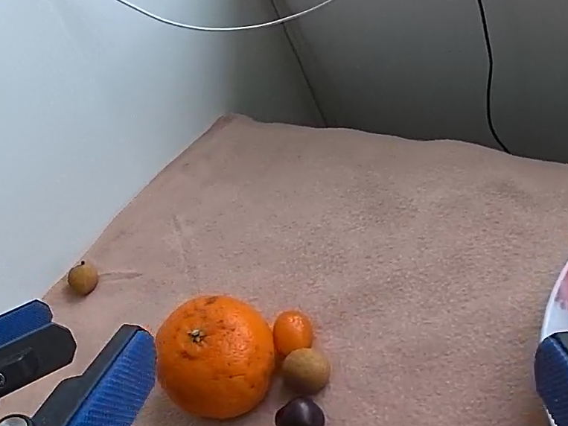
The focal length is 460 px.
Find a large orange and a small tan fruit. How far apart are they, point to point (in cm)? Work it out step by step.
Large orange: pixel (217, 355), depth ≈ 22.3 cm
Small tan fruit: pixel (304, 369), depth ≈ 23.1 cm
Gap across the image ≈ 4.5 cm
Depth gap = 23.1 − 22.3 = 0.8 cm
Total distance = √(gap across the image² + depth gap²) = √(4.5² + 0.8²) = 4.6 cm
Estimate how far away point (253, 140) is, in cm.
45.5
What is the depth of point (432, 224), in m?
0.297
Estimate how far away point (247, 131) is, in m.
0.473
